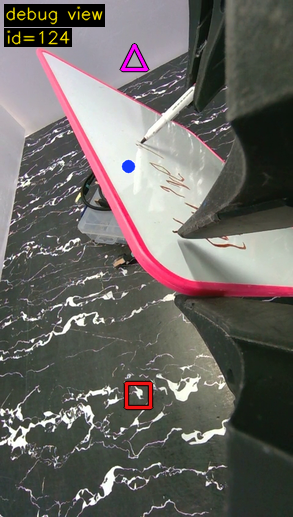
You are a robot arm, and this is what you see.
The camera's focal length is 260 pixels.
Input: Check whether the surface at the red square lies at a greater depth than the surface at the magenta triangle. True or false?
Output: false
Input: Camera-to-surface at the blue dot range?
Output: 7.6 inches
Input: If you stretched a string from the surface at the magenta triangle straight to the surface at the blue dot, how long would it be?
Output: 31.0 inches
